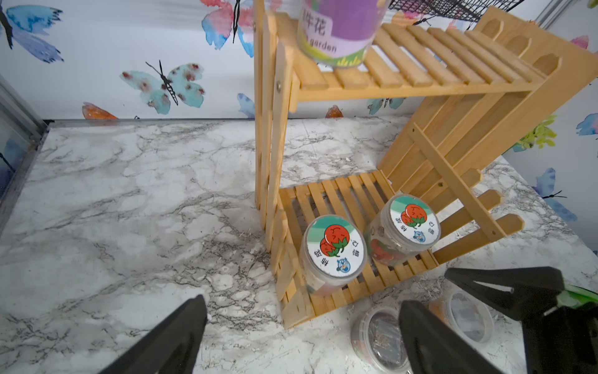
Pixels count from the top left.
how far is the cup lid at (335, 240) off the gripper centerline, left or right? Report lengths in centimeters.

right: 4.3 cm

How far does the hand need to go straight ahead to be even with the cup lid at (335, 240)? Report lengths in centimeters.

approx. 14.9 cm

